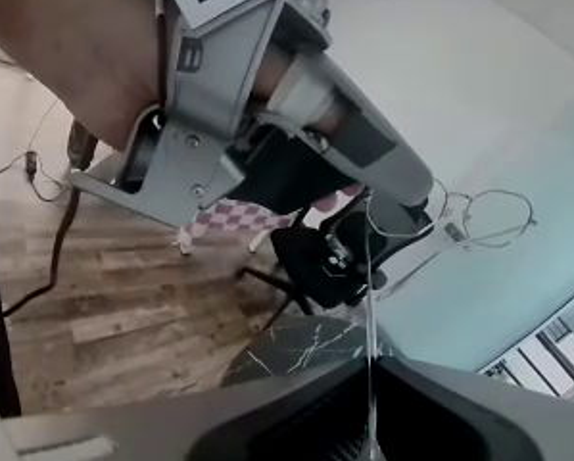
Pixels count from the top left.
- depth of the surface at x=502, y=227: 153.7 cm
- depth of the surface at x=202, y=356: 140.8 cm
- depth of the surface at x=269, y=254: 226.1 cm
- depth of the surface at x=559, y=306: 129.1 cm
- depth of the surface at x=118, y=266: 148.4 cm
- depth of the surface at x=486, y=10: 154.7 cm
